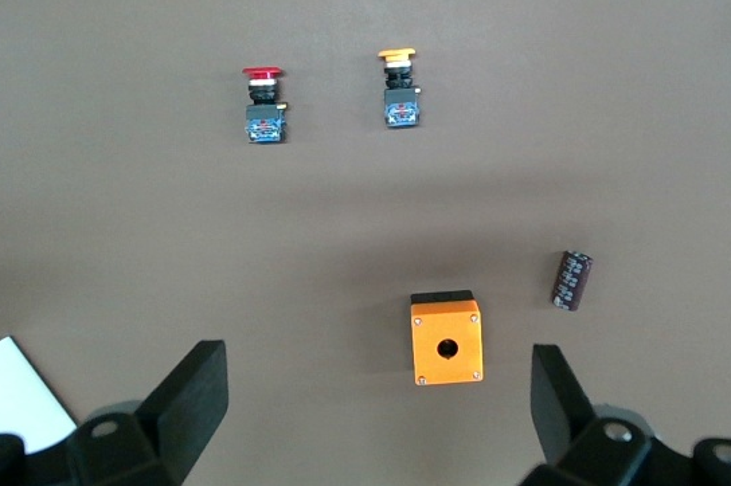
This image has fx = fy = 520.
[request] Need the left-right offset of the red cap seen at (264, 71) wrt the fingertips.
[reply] 14.3 cm to the left
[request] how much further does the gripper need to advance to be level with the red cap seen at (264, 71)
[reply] 38.2 cm
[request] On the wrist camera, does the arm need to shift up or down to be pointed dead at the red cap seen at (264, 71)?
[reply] up
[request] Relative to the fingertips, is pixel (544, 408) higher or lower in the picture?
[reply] lower
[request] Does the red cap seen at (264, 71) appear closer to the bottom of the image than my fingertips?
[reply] no
